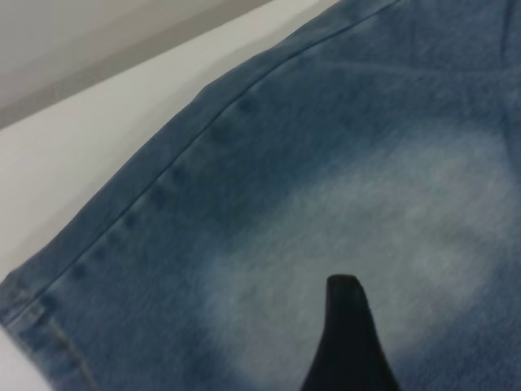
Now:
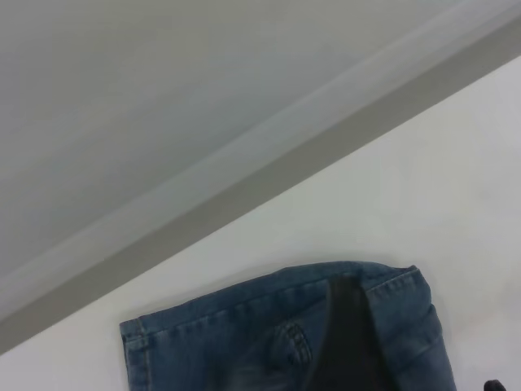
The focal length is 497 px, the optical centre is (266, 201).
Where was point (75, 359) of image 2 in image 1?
out of view
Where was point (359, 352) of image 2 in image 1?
on the gripper
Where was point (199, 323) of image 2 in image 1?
[168, 175]
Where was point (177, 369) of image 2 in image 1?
[130, 242]
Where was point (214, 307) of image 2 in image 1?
[195, 151]
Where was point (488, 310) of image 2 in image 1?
out of view
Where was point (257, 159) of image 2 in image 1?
out of view
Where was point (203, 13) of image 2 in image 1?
out of view
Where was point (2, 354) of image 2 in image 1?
out of view
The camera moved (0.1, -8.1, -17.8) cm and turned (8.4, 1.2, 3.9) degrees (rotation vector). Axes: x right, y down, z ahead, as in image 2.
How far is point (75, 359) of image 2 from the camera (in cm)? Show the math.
In image 1: out of view, so can't triangulate
Estimated depth ≈ 46.3 cm
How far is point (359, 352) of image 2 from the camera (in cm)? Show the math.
In image 1: it moves with the camera, so can't triangulate
Estimated depth ≈ 9.0 cm
